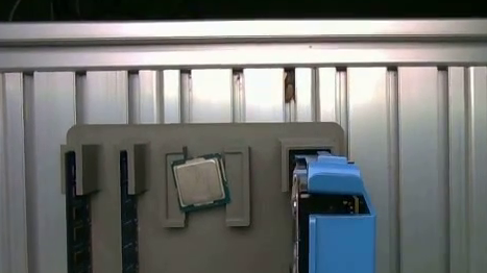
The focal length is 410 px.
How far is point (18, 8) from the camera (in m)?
1.079
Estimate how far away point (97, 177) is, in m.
0.297
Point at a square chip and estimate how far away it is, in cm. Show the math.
Position in the image: (201, 182)
Opposite edges: (195, 157), (205, 206)
Size in the image = sqrt((205 - 195)**2 + (206 - 157)**2) = 50 px
Real size ~ 3.6 cm
Depth = focal length * real size / size in the image = 410 * 3.6 / 50 = 29.5 cm
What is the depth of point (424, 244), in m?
0.321
